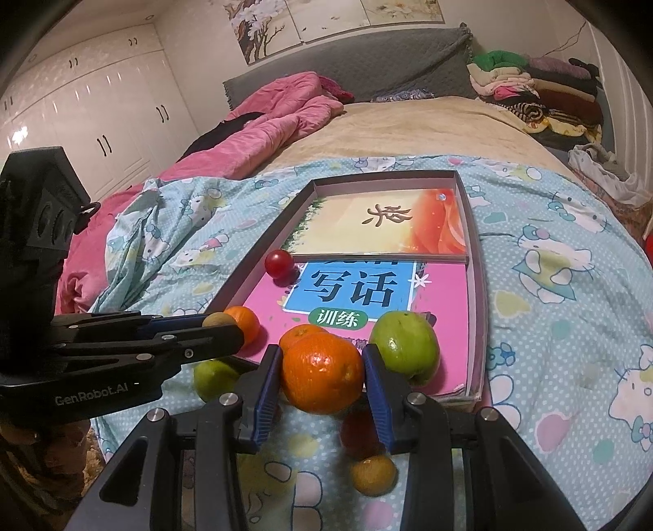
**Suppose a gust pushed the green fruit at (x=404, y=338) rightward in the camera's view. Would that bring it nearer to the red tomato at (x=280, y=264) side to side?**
No.

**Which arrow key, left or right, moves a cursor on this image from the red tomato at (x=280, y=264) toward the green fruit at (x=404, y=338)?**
Right.

